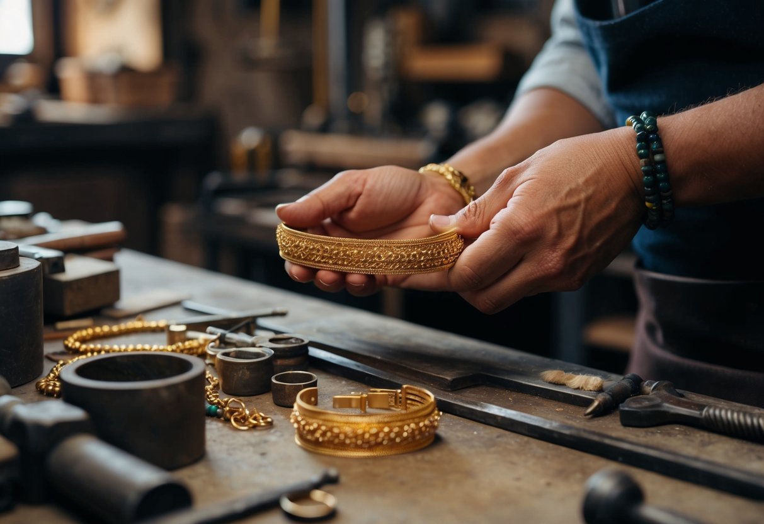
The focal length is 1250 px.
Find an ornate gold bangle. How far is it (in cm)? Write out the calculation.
Location: (369, 253)
Edges: (279, 248), (458, 256)
Size in the image = sqrt((458 - 279)^2 + (256 - 248)^2) = 179 px
Physical size: about 8.6 cm
Depth = focal length * physical size / size in the image = 1250 * 8.6 / 179 = 60.1 cm
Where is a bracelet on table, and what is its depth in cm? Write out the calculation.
Location: (366, 426)
Edges: (294, 427), (439, 418)
Size in the image = sqrt((439 - 294)^2 + (427 - 418)^2) = 145 px
Physical size: about 5.8 cm
Depth = focal length * physical size / size in the image = 1250 * 5.8 / 145 = 50.0 cm
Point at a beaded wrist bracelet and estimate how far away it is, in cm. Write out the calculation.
Location: (653, 170)
Edges: (642, 112), (662, 225)
Size in the image = sqrt((662 - 642)^2 + (225 - 112)^2) = 115 px
Physical size: about 5.3 cm
Depth = focal length * physical size / size in the image = 1250 * 5.3 / 115 = 57.6 cm
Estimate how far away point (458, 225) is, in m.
0.614
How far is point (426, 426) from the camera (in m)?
0.504
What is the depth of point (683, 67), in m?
0.651
